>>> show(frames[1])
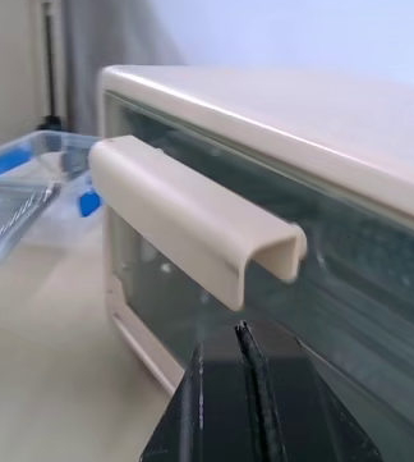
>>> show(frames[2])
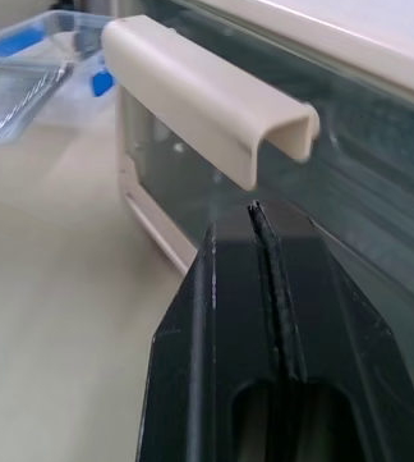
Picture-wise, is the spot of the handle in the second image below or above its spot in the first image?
Above

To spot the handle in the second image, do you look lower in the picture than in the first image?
No

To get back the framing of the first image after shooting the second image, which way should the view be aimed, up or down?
Up

